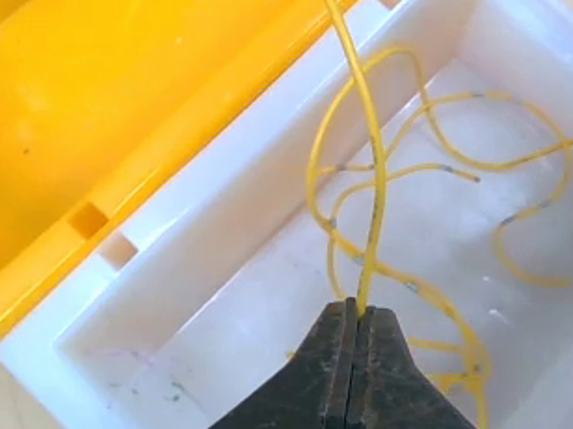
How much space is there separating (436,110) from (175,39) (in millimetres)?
93

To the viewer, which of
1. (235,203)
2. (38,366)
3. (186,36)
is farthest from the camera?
(186,36)

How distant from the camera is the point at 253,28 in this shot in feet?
0.85

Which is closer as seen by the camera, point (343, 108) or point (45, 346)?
point (45, 346)

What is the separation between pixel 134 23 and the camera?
26.3cm

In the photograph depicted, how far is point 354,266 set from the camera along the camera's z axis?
0.786 ft

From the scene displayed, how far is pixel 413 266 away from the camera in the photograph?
23.7 cm

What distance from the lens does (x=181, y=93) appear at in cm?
25.7

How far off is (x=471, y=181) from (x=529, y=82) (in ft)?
0.12

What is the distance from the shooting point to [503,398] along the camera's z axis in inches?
8.88

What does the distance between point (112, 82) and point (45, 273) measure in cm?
10.7

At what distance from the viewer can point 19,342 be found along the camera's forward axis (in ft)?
0.55

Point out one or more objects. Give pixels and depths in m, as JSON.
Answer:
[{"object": "white bin", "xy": [90, 385], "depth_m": 0.167}]

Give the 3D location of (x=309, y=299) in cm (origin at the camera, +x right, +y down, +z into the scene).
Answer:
(0.8, 2.8, 23.8)

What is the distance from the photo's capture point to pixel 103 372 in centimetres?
17.8

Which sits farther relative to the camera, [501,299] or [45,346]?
[501,299]

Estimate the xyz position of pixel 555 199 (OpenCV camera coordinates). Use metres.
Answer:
(0.091, -0.005, 0.238)

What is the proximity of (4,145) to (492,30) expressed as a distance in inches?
6.48
